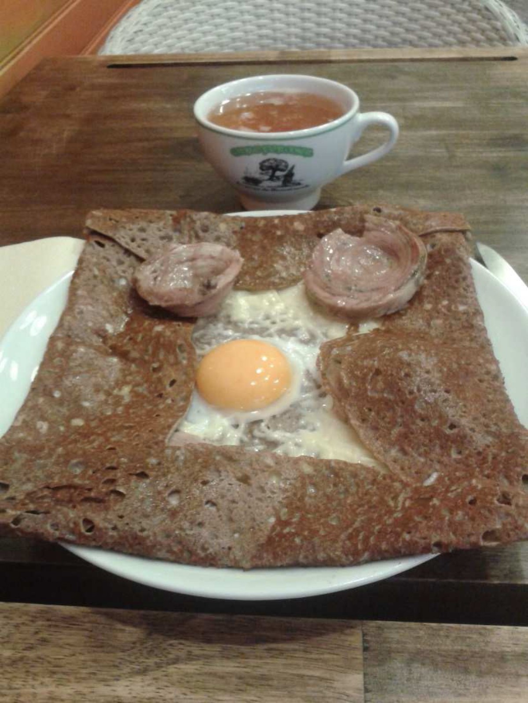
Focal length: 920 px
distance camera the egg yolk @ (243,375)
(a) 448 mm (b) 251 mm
(a) 448 mm
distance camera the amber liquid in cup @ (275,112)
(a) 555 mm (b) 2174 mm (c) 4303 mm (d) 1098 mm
(a) 555 mm
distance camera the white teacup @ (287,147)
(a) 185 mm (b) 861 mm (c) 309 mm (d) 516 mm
(d) 516 mm
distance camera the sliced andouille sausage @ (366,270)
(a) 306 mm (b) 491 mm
(b) 491 mm
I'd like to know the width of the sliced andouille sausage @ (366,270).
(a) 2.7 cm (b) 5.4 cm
(b) 5.4 cm
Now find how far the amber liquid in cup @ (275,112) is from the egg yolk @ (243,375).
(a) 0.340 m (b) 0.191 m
(b) 0.191 m
